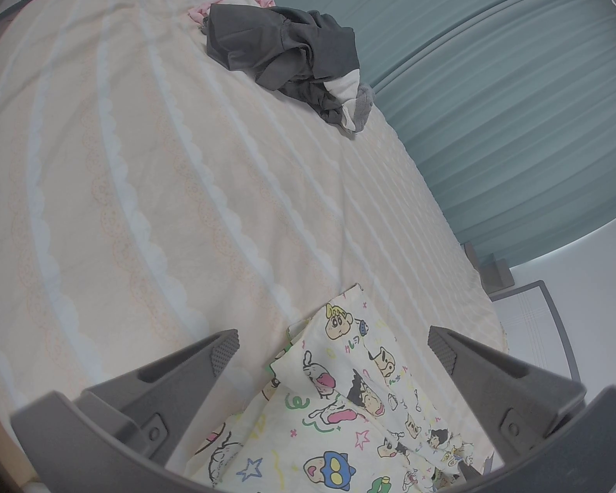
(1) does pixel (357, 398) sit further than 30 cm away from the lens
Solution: No.
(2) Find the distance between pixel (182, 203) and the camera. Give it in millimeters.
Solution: 163 mm.
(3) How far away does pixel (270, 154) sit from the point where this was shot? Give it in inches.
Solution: 10.1 in.
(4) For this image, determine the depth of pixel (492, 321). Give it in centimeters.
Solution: 62.9 cm.
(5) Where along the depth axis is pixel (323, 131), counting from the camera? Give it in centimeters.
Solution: 38.7 cm.
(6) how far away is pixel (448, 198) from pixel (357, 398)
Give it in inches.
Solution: 60.0 in.
